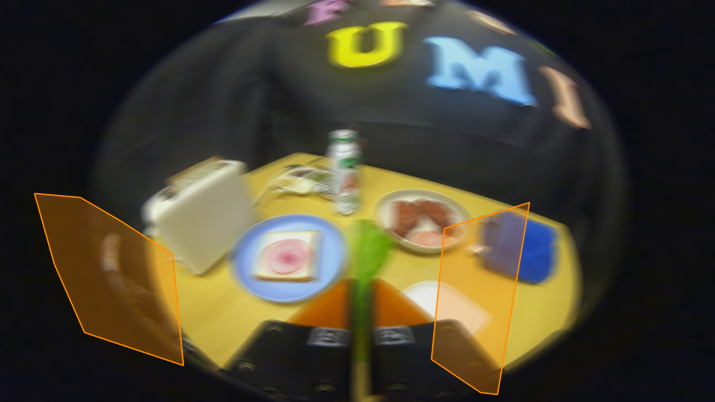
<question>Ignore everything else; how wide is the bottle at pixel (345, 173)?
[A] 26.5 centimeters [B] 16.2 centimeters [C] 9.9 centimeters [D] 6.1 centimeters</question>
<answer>D</answer>
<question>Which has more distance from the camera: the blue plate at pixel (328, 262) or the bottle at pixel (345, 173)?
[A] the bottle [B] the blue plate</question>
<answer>A</answer>
